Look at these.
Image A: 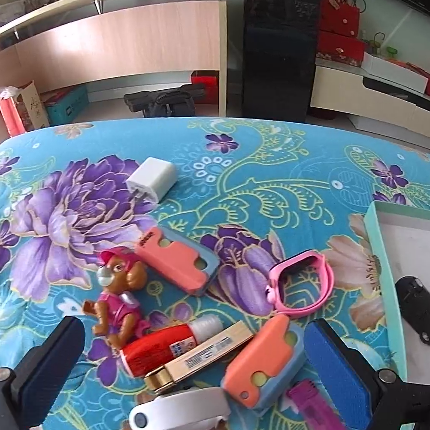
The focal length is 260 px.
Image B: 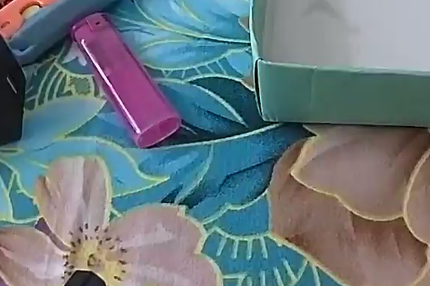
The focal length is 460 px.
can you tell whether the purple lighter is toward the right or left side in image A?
Right
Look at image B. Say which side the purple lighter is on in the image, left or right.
Left
